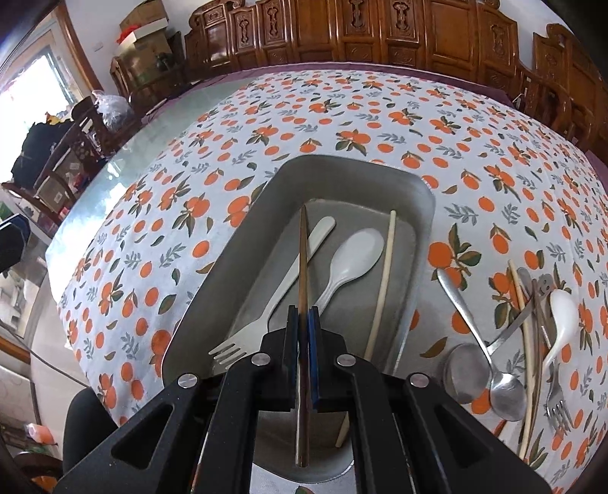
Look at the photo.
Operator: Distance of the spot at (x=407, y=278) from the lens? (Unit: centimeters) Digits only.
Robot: 17
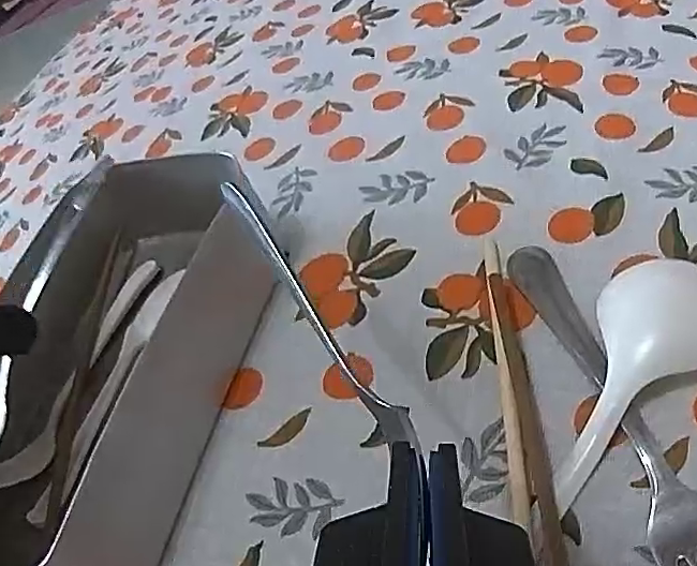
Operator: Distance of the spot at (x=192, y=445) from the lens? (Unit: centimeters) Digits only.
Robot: 26
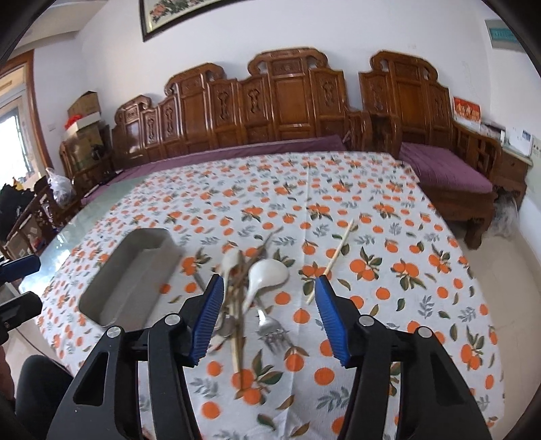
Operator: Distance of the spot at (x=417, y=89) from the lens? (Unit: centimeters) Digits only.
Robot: 88
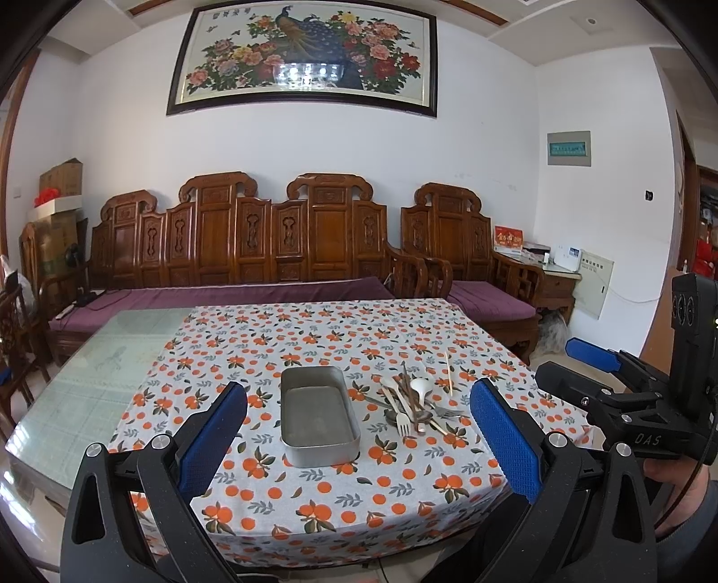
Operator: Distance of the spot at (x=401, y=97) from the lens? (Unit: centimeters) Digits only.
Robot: 144
